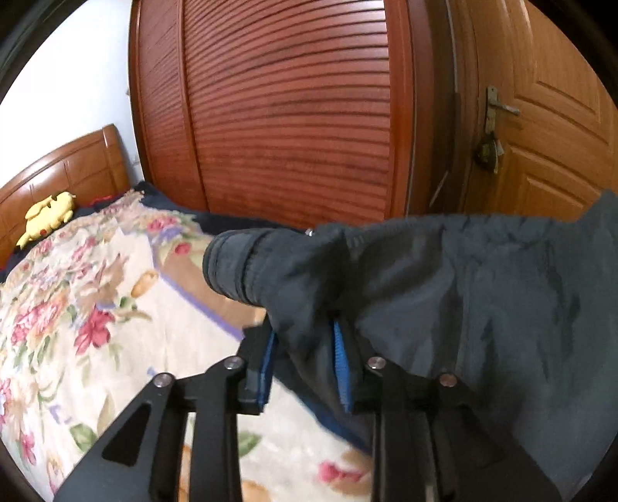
Operator: Point x=144, y=192 is how far from the camera? Use a full sentence.
Robot: In camera coordinates, point x=144, y=192 has a depth of 40.5 inches.
Operator: Could you check which is nearer to the camera, point x=269, y=342 or point x=214, y=146? Use a full sentence.
Robot: For point x=269, y=342 versus point x=214, y=146, closer to the camera is point x=269, y=342.
Operator: In terms of distance to the camera, which is greater: point x=141, y=161 or point x=127, y=299? Use a full sentence.
Robot: Checking point x=141, y=161 against point x=127, y=299, the farther from the camera turns out to be point x=141, y=161.
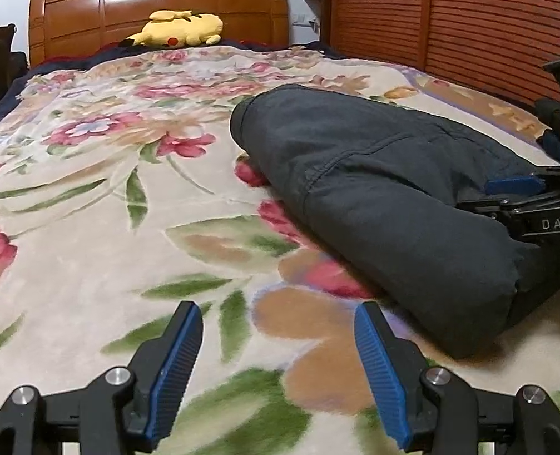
Operator: Point x=285, y=369 is how far from the camera? Use a full sentence.
Robot: In camera coordinates, point x=285, y=369 has a depth of 7.1 inches.
Operator: Could you check which is nearer to the camera, point x=212, y=250 or point x=50, y=6? Use a full sentence.
Robot: For point x=212, y=250 versus point x=50, y=6, closer to the camera is point x=212, y=250.
Operator: In terms of distance to the camera, which is greater: point x=288, y=434 or point x=447, y=266? Use a full sentence.
Robot: Checking point x=288, y=434 against point x=447, y=266, the farther from the camera turns out to be point x=447, y=266.
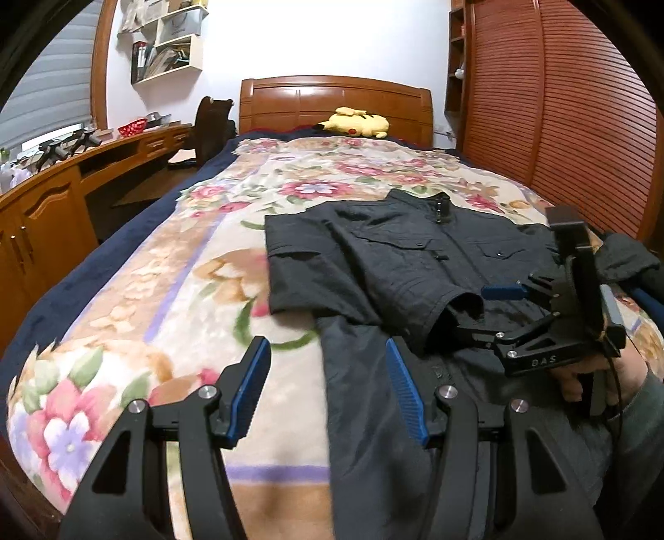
Operator: Point x=286, y=332 is how far from the camera? Use a full sentence.
Robot: In camera coordinates, point x=286, y=332 has a depth of 10.3 inches.
Operator: Could you check which is nearer to the camera, point x=207, y=90 or point x=144, y=179? Use a full sentence.
Robot: For point x=207, y=90 versus point x=144, y=179, closer to the camera is point x=144, y=179.
Operator: In terms of distance to the camera, which is greater: point x=423, y=234 or point x=261, y=435? Use a full sentence.
Robot: Checking point x=423, y=234 against point x=261, y=435, the farther from the camera turns out to be point x=423, y=234.
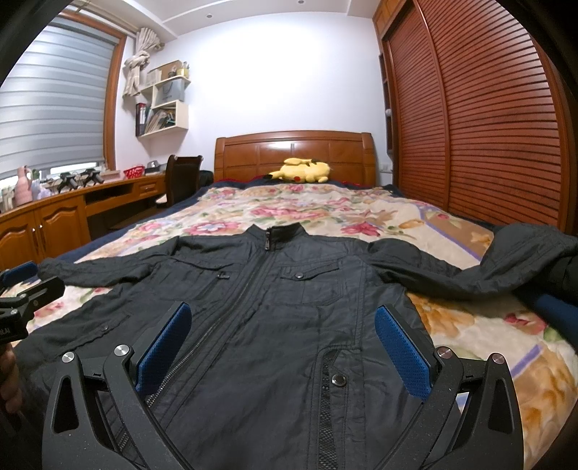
Operator: Point x=220, y=102 is how far from the camera? Use a full sentence.
Robot: In camera coordinates, point x=220, y=102 has a depth of 71.3 inches.
Operator: Could you check which is nearer to the camera, point x=251, y=275 or point x=313, y=146? Use a full sentence.
Robot: For point x=251, y=275 versus point x=313, y=146, closer to the camera is point x=251, y=275.
Operator: In terms of distance to the camera, which is greater: point x=312, y=277 or point x=148, y=92? Use a full sentence.
Robot: Checking point x=312, y=277 against point x=148, y=92, the farther from the camera turns out to be point x=148, y=92.
